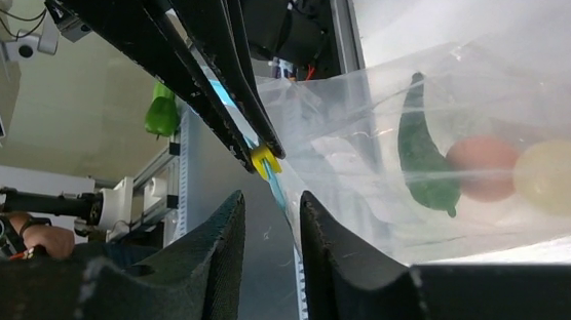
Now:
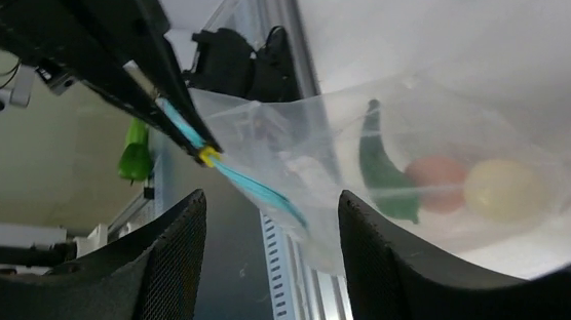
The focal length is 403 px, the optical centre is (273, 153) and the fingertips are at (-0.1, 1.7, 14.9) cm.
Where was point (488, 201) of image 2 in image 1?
[542, 190]
